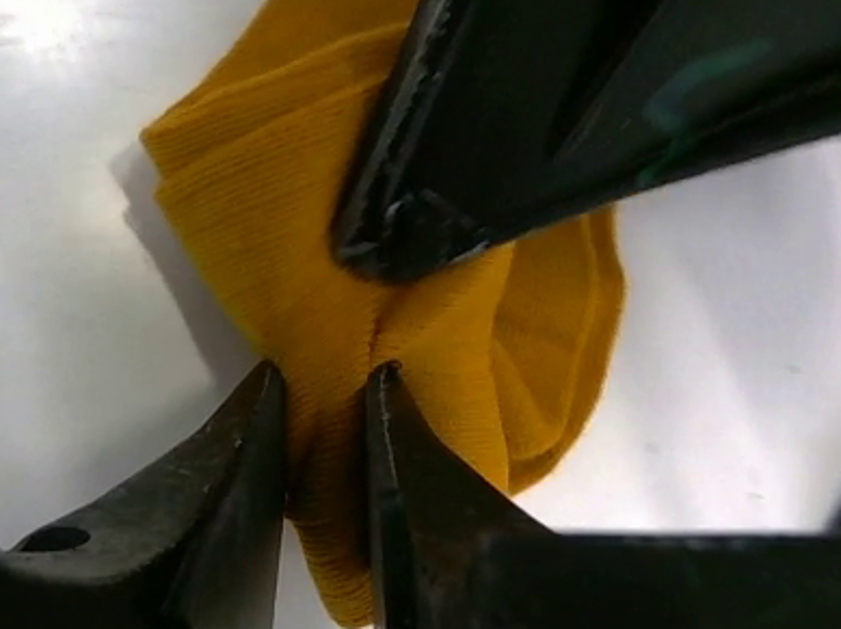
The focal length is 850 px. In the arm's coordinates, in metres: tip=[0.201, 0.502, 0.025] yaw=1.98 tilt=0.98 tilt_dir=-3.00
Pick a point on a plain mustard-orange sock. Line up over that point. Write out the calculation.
Plain mustard-orange sock: at (502, 338)
Going straight down, the gripper lands at: (324, 384)
Gap right in the picture ≈ 0.037 m
Gap up in the picture ≈ 0.008 m
Picture right, in the arm's axes = (cos(yaw), sin(yaw)) = (cos(1.98), sin(1.98)) = (-0.398, 0.917)
Picture up, in the arm's axes = (-sin(yaw), cos(yaw)) = (-0.917, -0.398)
Move = gap right * picture right + gap up * picture up = 0.037 * (-0.398, 0.917) + 0.008 * (-0.917, -0.398) = (-0.022, 0.031) m
Goal = tip + move = (0.201, 0.502) + (-0.022, 0.031) = (0.179, 0.533) m
Distance to move = sqrt((-0.022)^2 + 0.031^2) = 0.038 m
Lined up before moving (within 0.02 m)? 0.038 >= 0.02, so no
